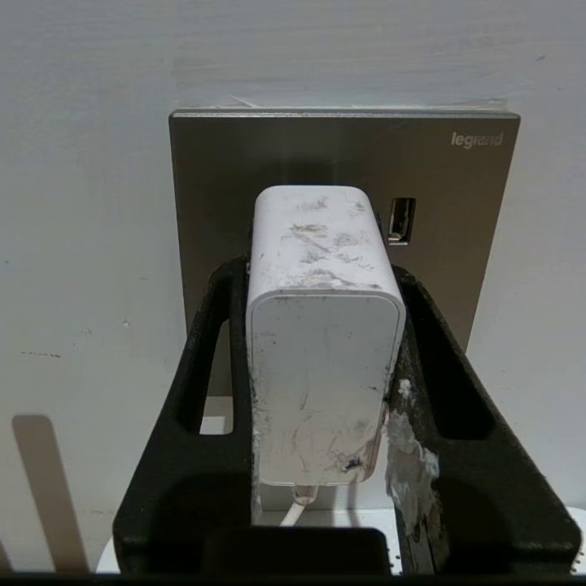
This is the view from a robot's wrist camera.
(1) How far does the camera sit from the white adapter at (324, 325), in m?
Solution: 0.098 metres.
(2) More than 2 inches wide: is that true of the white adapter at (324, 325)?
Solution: No.
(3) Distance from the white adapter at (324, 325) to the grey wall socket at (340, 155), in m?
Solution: 0.057 metres.
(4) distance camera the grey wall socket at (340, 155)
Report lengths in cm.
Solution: 13.6 centimetres.
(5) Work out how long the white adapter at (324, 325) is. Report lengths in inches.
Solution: 2.7 inches.
